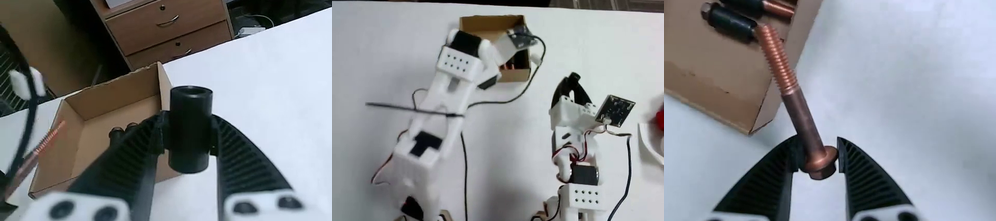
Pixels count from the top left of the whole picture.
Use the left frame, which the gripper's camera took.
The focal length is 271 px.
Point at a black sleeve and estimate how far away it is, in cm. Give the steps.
Location: (190, 128)
Edge pixels: (170, 128), (211, 131)
Size in the image = sqrt((211 - 170)^2 + (131 - 128)^2) = 41 px
Actual size: about 2.0 cm
Depth = focal length * actual size / size in the image = 271 * 2.0 / 41 = 13.2 cm
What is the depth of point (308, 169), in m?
0.235
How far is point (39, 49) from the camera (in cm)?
92.3
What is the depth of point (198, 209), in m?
0.243
